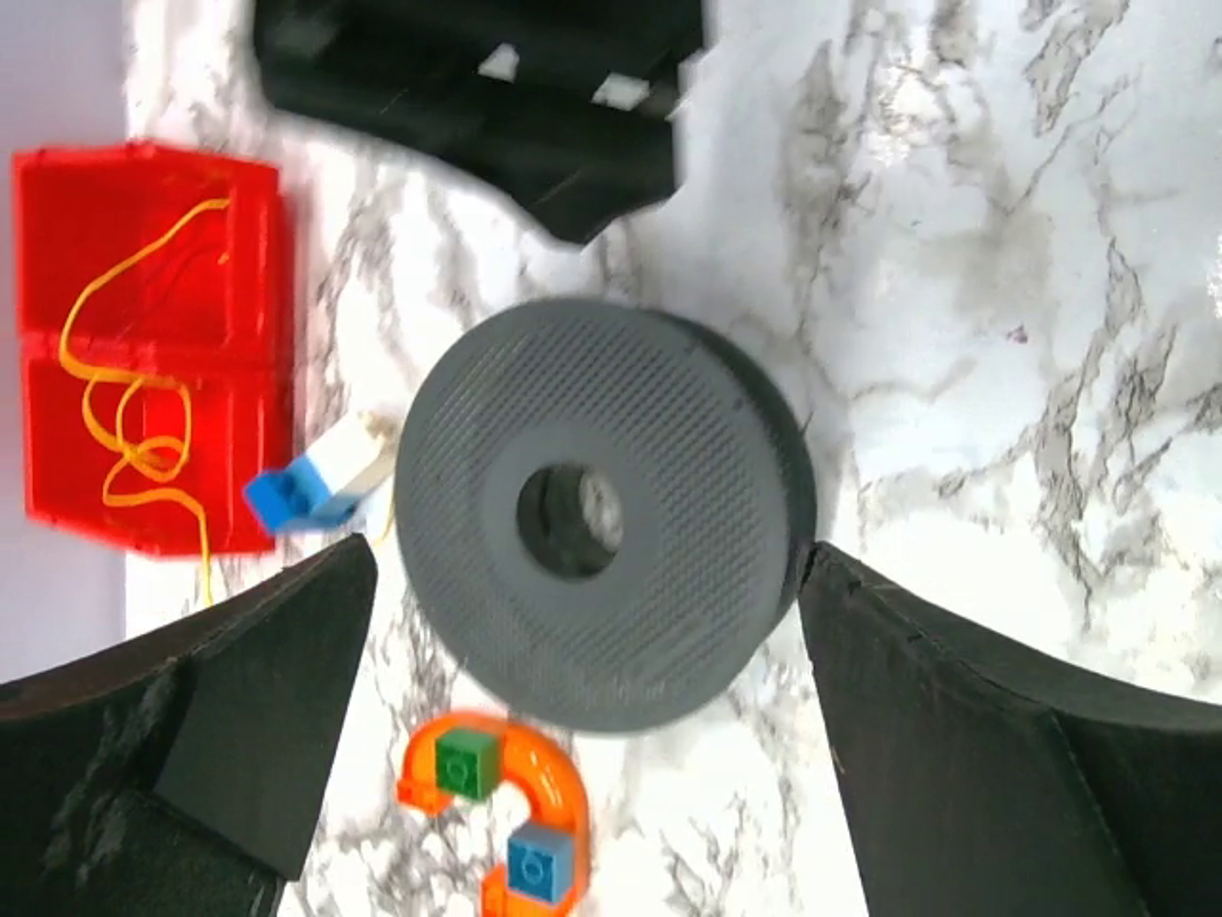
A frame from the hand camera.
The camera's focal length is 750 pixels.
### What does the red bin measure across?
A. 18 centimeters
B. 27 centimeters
A.

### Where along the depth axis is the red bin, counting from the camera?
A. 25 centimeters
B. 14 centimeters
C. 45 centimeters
C.

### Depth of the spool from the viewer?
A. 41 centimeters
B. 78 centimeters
A.

